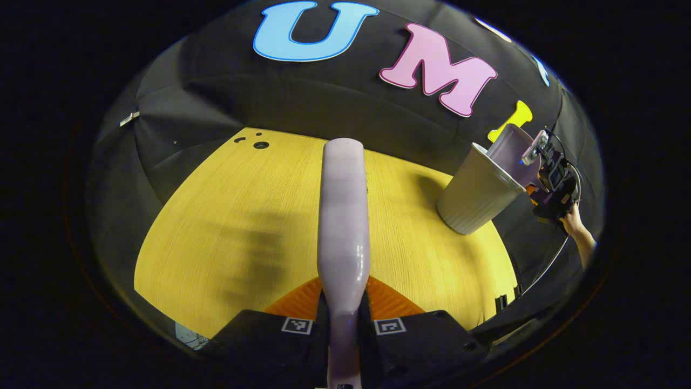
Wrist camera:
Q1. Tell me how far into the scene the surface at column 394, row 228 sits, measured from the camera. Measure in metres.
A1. 0.392 m

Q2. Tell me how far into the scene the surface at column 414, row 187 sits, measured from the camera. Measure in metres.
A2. 0.539 m

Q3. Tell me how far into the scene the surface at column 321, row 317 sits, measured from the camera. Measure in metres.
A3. 0.076 m

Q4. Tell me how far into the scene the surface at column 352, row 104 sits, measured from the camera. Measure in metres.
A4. 0.469 m

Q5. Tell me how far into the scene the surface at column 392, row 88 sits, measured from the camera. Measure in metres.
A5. 0.405 m

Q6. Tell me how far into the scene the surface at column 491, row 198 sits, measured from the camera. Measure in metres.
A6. 0.315 m

